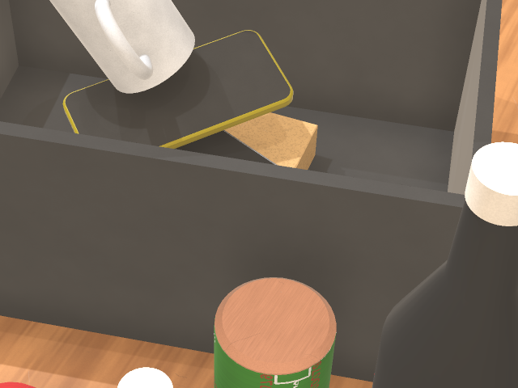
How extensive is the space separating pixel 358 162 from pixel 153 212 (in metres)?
0.255

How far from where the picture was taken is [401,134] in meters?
0.897

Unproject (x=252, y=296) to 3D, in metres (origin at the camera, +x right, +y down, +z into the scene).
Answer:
(-0.003, 0.056, 0.624)

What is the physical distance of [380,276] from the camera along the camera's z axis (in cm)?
66.1

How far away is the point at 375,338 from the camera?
70.2 cm

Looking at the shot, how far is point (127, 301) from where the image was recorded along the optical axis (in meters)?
0.724

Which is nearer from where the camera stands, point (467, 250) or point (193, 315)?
point (467, 250)

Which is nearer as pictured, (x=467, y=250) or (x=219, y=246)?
(x=467, y=250)

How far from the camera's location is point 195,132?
2.586ft

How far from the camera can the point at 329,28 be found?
85.4 cm

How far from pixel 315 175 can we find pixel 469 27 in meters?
0.264

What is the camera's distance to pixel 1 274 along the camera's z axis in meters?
0.730

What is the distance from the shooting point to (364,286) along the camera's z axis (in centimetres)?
67.0

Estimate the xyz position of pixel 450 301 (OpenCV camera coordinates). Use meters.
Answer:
(0.081, 0.046, 0.483)

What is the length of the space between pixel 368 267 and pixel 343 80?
264 millimetres

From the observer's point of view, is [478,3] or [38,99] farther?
[38,99]

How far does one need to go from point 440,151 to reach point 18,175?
36.0cm
